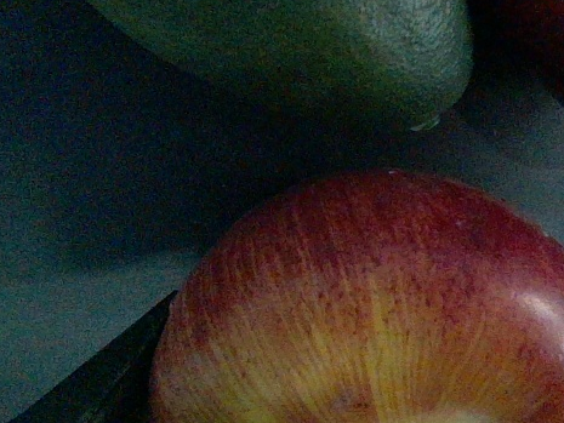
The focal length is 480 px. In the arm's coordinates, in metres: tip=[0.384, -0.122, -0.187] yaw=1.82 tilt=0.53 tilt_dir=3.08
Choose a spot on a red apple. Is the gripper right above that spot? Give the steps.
Red apple: at (388, 320)
Spot straight below the gripper: (377, 311)
Offset right in the picture ≈ -0.008 m, ignoring height (the point only appears right of the landing spot because of the viewpoint)
Offset up in the picture ≈ 0.008 m
Picture right, in the arm's axes = (cos(yaw), sin(yaw)) = (cos(1.82), sin(1.82)) = (-0.247, 0.969)
Picture up, in the arm's axes = (-sin(yaw), cos(yaw)) = (-0.969, -0.247)
Move = offset right × picture right + offset up × picture up = -0.008 × (-0.247, 0.969) + 0.008 × (-0.969, -0.247) = (-0.006, -0.010) m
Goal = tip + move = (0.384, -0.122) + (-0.006, -0.010) = (0.378, -0.132) m
Length of the move = √((-0.006)² + (-0.010)²) = 0.012 m
Lined up (within 0.02 m)? 0.012 < 0.02, so yes
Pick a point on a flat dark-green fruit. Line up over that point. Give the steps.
Flat dark-green fruit: at (280, 5)
Spot straight below the gripper: (377, 311)
Offset right in the picture ≈ -0.022 m
Offset up in the picture ≈ 0.050 m
Picture right, in the arm's axes = (cos(yaw), sin(yaw)) = (cos(1.82), sin(1.82)) = (-0.247, 0.969)
Picture up, in the arm's axes = (-sin(yaw), cos(yaw)) = (-0.969, -0.247)
Move = offset right × picture right + offset up × picture up = -0.022 × (-0.247, 0.969) + 0.050 × (-0.969, -0.247) = (-0.043, -0.034) m
Goal = tip + move = (0.384, -0.122) + (-0.043, -0.034) = (0.341, -0.156) m
Length of the move = √((-0.043)² + (-0.034)²) = 0.055 m
Lined up before moving (within 0.02 m)? 0.055 ≥ 0.02, so no
